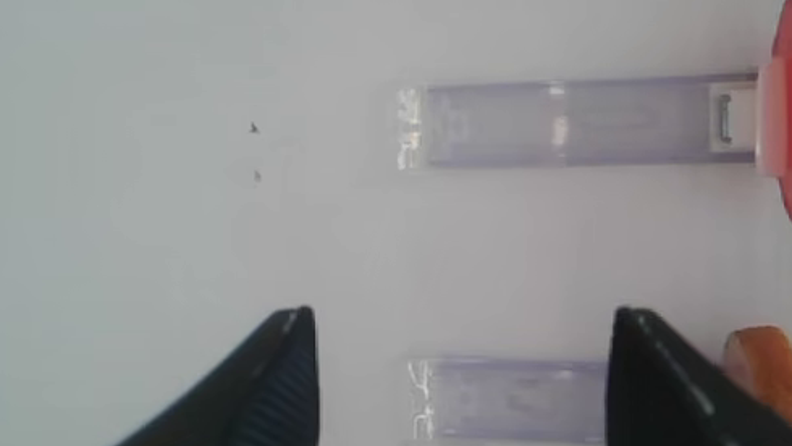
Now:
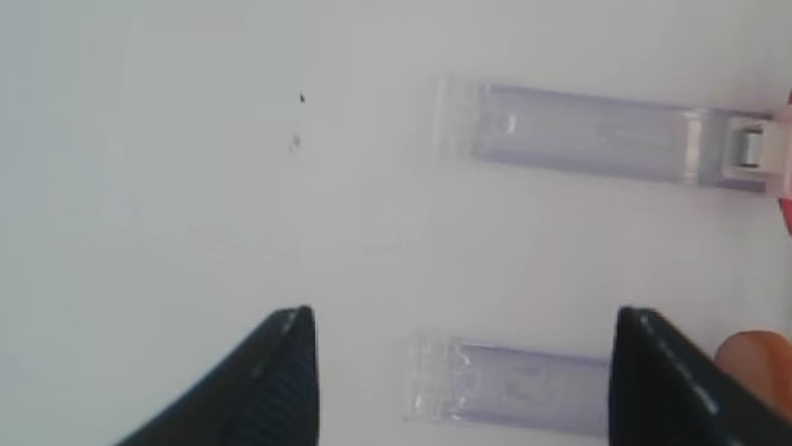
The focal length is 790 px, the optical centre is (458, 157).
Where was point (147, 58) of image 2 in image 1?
[101, 111]
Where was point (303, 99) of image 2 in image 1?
[255, 129]
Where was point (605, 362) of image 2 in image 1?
[603, 366]
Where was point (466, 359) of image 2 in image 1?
[460, 377]
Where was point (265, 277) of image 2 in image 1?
[248, 314]
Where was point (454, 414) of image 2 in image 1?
[453, 434]
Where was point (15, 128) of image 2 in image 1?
out of view
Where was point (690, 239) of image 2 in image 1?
[684, 224]
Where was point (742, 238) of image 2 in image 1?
[744, 215]
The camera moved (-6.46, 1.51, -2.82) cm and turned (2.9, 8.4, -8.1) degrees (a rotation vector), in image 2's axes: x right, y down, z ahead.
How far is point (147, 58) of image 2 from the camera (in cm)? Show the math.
In image 1: (101, 111)
Lens distortion: small
Corrected for the turn = (101, 111) rotated by (-2.9, -8.4, 8.1) degrees = (-39, 87)
Disparity in x = -39 − 147 = -186 px
Pixels from centre = -39 − 458 = -497 px
Depth = (focal length × move right − pixels from centre × move ahead) ÷ disparity = (790 × (-6.46) − (-497) × (-2.82)) ÷ (-186) = (-5103.4 − 1401.54) ÷ (-186) = -6504.94 ÷ (-186) = 35.0 cm
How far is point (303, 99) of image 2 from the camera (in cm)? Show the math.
In image 1: (255, 129)
Lens distortion: small
Corrected for the turn = (255, 129) rotated by (-2.9, -8.4, 8.1) degrees = (130, 130)
Disparity in x = 130 − 303 = -173 px
Pixels from centre = 130 − 458 = -328 px
Depth = (focal length × move right − pixels from centre × move ahead) ÷ disparity = (790 × (-6.46) − (-328) × (-2.82)) ÷ (-173) = (-5103.4 − 924.96) ÷ (-173) = -6028.36 ÷ (-173) = 34.8 cm
